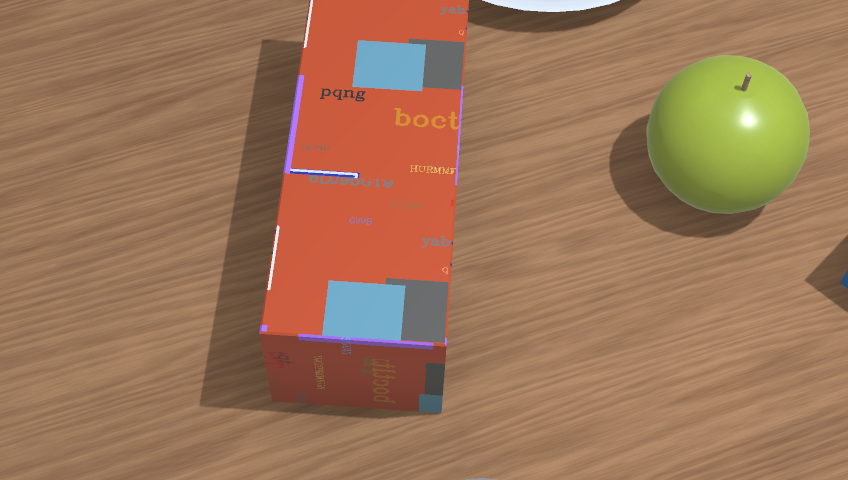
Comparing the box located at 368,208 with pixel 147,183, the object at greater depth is pixel 147,183.
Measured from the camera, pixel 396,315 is 0.515 m away.
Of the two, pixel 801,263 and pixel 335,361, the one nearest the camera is pixel 335,361.
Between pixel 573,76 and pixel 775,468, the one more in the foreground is pixel 775,468.
